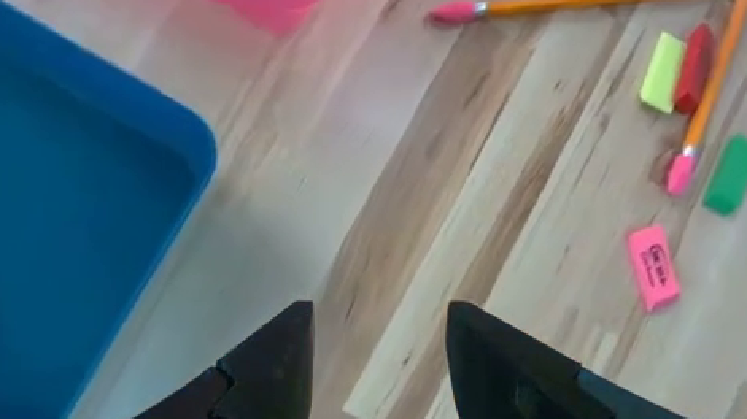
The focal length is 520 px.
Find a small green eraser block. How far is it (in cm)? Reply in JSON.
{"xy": [736, 170], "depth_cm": 32.1}
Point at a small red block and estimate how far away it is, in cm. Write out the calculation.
Pixel: (696, 65)
Edges: (684, 113), (707, 24)
Apparent span = sqrt((707 - 684)^2 + (113 - 24)^2) = 92 px
Physical span: about 5.4 cm
Depth = focal length * physical span / apparent span = 520 * 5.4 / 92 = 30.5 cm
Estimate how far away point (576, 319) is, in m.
0.302
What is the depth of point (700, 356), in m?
0.318
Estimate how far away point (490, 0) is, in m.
0.294
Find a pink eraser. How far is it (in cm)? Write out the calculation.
Pixel: (647, 242)
Edges: (643, 229), (663, 304)
Apparent span = sqrt((663 - 643)^2 + (304 - 229)^2) = 78 px
Physical span: about 4.7 cm
Depth = focal length * physical span / apparent span = 520 * 4.7 / 78 = 31.3 cm
